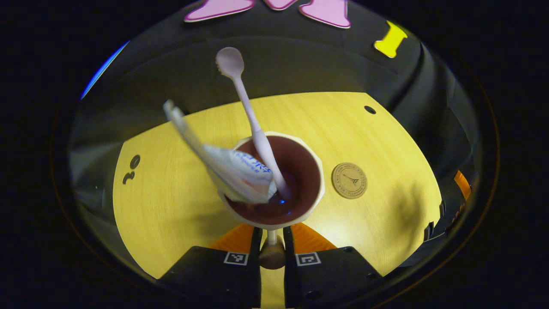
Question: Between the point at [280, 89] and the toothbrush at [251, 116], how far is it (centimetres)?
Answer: 33.0 centimetres

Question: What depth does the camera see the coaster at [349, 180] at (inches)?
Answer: 10.3 inches

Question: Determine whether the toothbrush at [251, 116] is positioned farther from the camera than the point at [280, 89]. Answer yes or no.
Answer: no

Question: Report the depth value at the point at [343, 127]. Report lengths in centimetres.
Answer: 34.8 centimetres

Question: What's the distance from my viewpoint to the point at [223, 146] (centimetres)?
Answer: 30.0 centimetres

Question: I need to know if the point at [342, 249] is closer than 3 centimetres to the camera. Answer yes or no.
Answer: no

